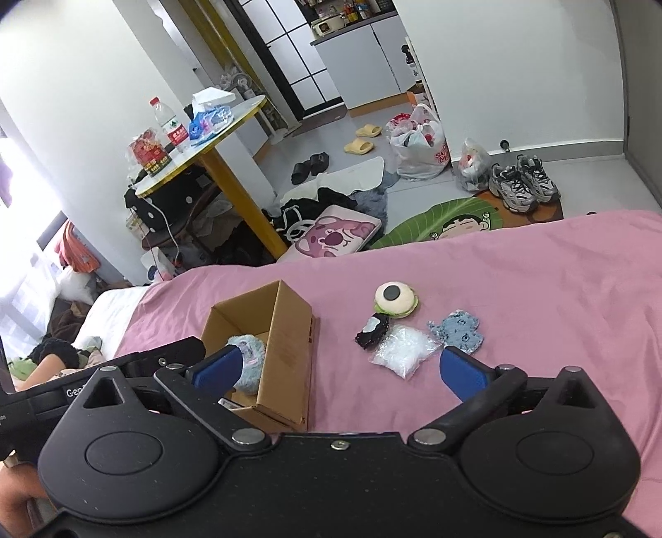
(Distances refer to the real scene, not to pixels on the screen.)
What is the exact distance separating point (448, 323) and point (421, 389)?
86 millimetres

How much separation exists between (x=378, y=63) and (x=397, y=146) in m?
1.199

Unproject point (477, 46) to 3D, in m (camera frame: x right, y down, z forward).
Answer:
(0.522, -0.866, 0.850)

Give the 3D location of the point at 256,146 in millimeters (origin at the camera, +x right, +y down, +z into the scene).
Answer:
(-774, -1178, 2601)

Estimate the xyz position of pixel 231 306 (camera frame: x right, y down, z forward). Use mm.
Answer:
(-174, 52, 470)

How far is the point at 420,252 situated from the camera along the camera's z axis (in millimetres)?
462

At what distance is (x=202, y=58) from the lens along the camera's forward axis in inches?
86.64

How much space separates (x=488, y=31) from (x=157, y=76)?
1.498m

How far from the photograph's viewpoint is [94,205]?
47.73 inches

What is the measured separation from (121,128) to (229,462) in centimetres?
173.9

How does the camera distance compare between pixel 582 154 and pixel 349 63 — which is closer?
pixel 582 154

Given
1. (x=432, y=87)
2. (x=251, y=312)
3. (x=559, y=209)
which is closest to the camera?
(x=251, y=312)

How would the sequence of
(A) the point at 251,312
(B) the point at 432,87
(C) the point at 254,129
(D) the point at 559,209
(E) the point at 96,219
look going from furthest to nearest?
(C) the point at 254,129 → (E) the point at 96,219 → (B) the point at 432,87 → (D) the point at 559,209 → (A) the point at 251,312

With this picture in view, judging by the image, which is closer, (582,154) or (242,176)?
(582,154)

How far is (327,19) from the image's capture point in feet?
5.621

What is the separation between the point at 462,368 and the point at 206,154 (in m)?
1.057

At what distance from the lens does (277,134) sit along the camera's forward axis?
2.799 metres

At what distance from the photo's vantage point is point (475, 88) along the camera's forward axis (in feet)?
3.258

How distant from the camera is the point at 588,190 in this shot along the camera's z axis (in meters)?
0.879

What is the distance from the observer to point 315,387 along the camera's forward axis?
0.390m

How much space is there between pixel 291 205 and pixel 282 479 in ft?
4.599

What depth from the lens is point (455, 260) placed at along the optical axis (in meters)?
0.420

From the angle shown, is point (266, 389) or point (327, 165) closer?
point (266, 389)
